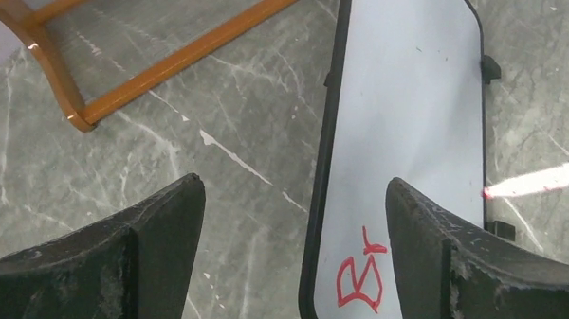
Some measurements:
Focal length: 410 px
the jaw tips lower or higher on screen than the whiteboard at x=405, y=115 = Lower.
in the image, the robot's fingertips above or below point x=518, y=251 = Above.
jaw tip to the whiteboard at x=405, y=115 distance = 133 mm.
